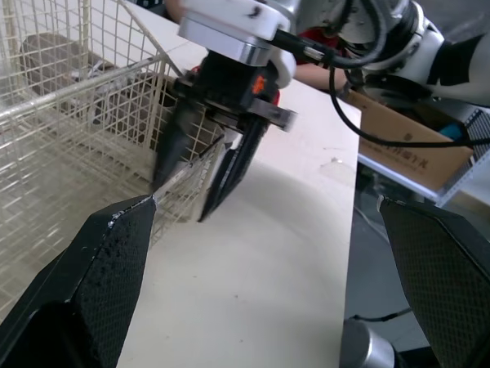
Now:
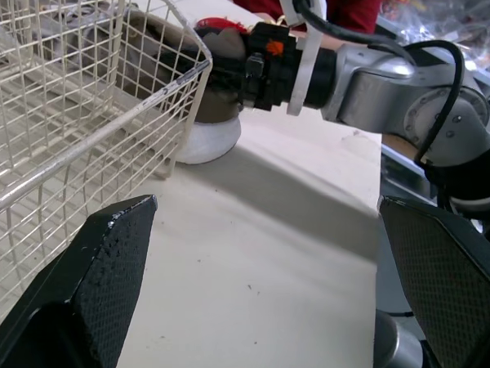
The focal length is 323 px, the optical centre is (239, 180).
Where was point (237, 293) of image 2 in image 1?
[224, 302]
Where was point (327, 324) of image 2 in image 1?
[299, 326]
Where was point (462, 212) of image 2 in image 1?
hidden
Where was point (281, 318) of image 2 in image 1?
[260, 321]
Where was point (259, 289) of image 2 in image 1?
[242, 298]
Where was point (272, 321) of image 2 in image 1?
[252, 324]
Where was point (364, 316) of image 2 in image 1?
[332, 320]
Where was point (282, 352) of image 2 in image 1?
[260, 349]
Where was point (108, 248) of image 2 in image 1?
on the gripper
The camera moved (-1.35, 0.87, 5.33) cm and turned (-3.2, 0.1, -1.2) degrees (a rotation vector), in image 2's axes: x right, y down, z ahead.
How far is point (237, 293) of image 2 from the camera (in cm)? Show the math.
Match in image 1: (224, 302)
Lens distortion: small
Corrected for the turn = (224, 302) rotated by (3.2, -0.1, 1.2) degrees = (221, 281)
Disparity in x = 221 - 237 = -16 px
Pixels from centre = 221 - 239 = -18 px
Depth = (focal length × move right - pixels from centre × move ahead) / disparity = (323 × (-1.35) - (-18) × 5.33) / (-16) = (-436.05 - (-95.94)) / (-16) = -340.11 / (-16) = 21.3 cm
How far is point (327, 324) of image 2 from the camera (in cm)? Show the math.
Match in image 1: (299, 326)
Lens distortion: small
Corrected for the turn = (299, 326) rotated by (3.2, -0.1, 1.2) degrees = (294, 306)
Disparity in x = 294 - 327 = -33 px
Pixels from centre = 294 - 239 = 55 px
Depth = (focal length × move right - pixels from centre × move ahead) / disparity = (323 × (-1.35) - 55 × 5.33) / (-33) = (-436.05 - 293.15) / (-33) = -729.2 / (-33) = 22.1 cm
